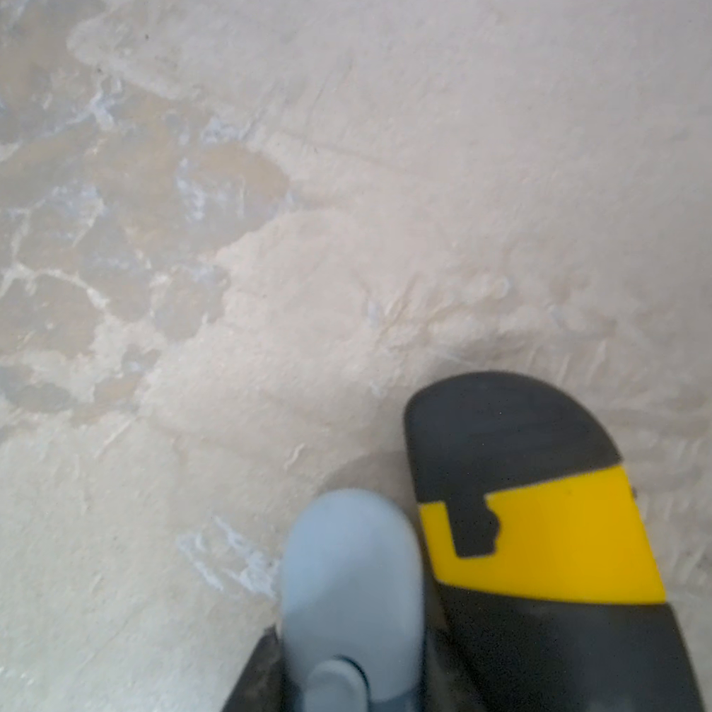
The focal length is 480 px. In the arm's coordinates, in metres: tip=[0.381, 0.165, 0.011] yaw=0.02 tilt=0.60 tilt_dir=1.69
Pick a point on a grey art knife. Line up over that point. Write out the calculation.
Grey art knife: pixel (348, 561)
Spot straight below the gripper: (353, 671)
Offset right in the image ≈ -0.001 m
Offset up in the image ≈ 0.021 m
Image right, in the arm's axes = (cos(yaw), sin(yaw)) = (cos(0.02), sin(0.02)) = (1.000, 0.020)
Image up, in the arm's axes = (-sin(yaw), cos(yaw)) = (-0.020, 1.000)
Move = offset right × image right + offset up × image up = -0.001 × (1.000, 0.020) + 0.021 × (-0.020, 1.000) = (-0.001, 0.021) m
Target = tip + move = (0.381, 0.165) + (-0.001, 0.021) = (0.380, 0.186) m
Distance to move = √((-0.001)² + 0.021²) = 0.021 m
Lined up to begin with (within 0.02 m)? 0.021 ≥ 0.02, so no
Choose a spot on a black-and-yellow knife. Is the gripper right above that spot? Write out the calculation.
Black-and-yellow knife: pixel (539, 537)
Spot straight below the gripper: (353, 671)
Offset right in the image ≈ 0.033 m
Offset up in the image ≈ 0.026 m
Image right, in the arm's axes = (cos(yaw), sin(yaw)) = (cos(0.02), sin(0.02)) = (1.000, 0.020)
Image up, in the arm's axes = (-sin(yaw), cos(yaw)) = (-0.020, 1.000)
Move = offset right × image right + offset up × image up = 0.033 × (1.000, 0.020) + 0.026 × (-0.020, 1.000) = (0.032, 0.027) m
Target = tip + move = (0.381, 0.165) + (0.032, 0.027) = (0.413, 0.192) m
Distance to move = √(0.032² + 0.027²) = 0.042 m
Lined up (within 0.02 m)? 0.042 ≥ 0.02, so no
